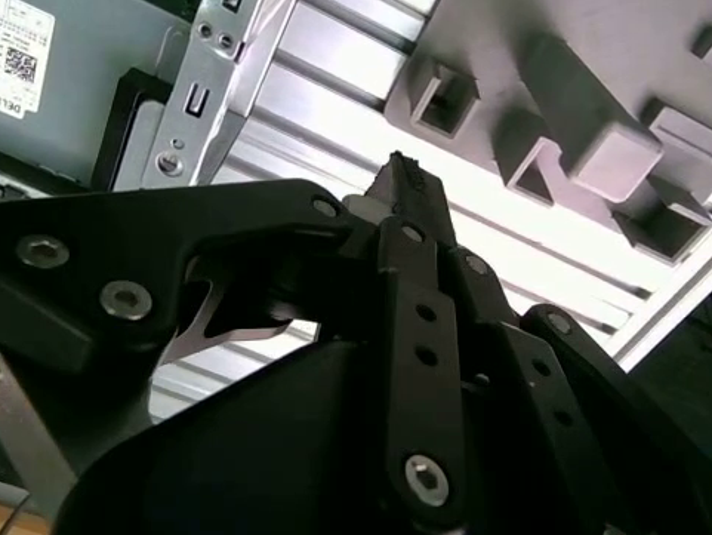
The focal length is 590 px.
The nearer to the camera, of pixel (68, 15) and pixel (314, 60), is pixel (68, 15).
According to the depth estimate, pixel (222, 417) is 7.1 cm from the camera.
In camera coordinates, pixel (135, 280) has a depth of 7.9 cm.
